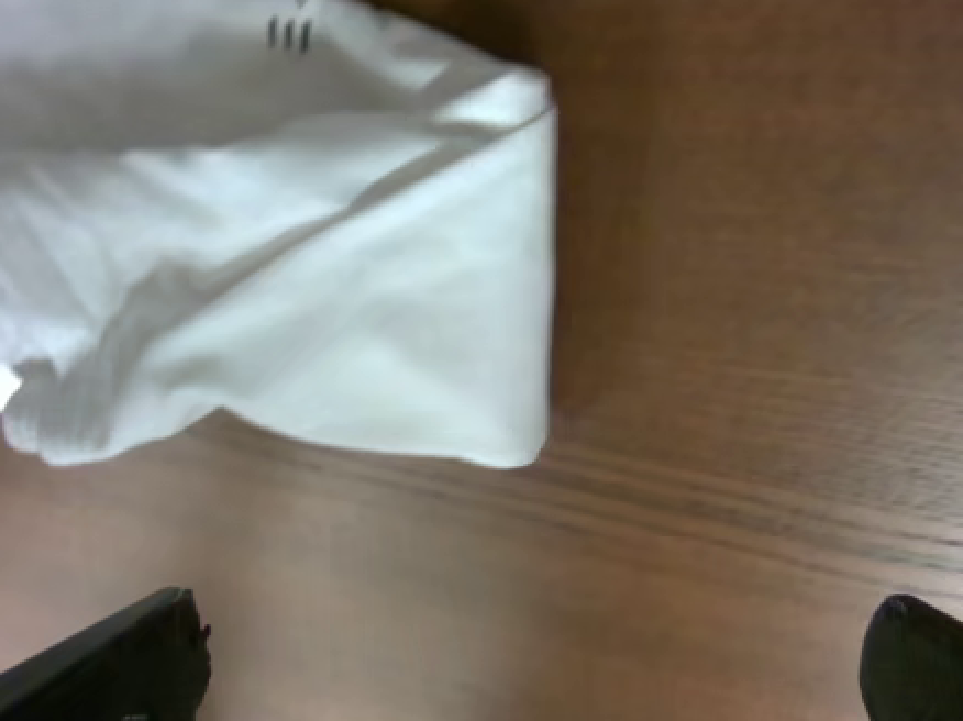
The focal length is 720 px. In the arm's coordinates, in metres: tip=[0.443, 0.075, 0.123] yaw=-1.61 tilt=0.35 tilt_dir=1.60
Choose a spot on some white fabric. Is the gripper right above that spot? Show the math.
White fabric: pixel (185, 218)
Going straight down, the gripper lands at: (693, 301)
Offset right in the picture ≈ -0.157 m
Offset up in the picture ≈ 0.017 m
Picture right, in the arm's axes = (cos(yaw), sin(yaw)) = (cos(-1.61), sin(-1.61)) = (-0.039, -0.999)
Picture up, in the arm's axes = (-sin(yaw), cos(yaw)) = (0.999, -0.039)
Move = offset right · picture right + offset up · picture up = -0.157 · (-0.039, -0.999) + 0.017 · (0.999, -0.039) = (0.023, 0.156) m
Goal = tip + move = (0.443, 0.075) + (0.023, 0.156) = (0.466, 0.231) m
Distance to move = √(0.023² + 0.156²) = 0.158 m
Lined up (within 0.02 m)? 0.158 ≥ 0.02, so no
